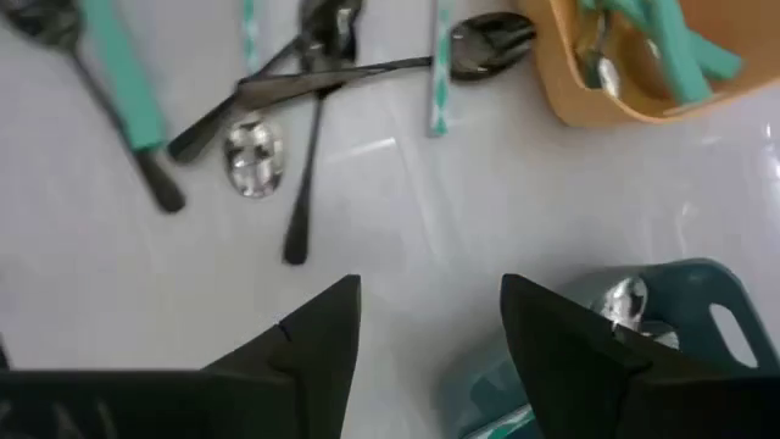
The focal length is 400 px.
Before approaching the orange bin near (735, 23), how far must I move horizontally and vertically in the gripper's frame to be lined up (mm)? right: 221 mm, up: 87 mm
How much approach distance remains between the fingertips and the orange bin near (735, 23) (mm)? about 198 mm
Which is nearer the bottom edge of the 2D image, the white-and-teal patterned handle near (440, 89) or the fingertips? the fingertips
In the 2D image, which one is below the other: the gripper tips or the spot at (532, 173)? the gripper tips
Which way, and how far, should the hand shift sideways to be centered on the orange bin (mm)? right: 221 mm
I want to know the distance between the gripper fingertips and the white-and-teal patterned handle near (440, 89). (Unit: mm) about 195 mm
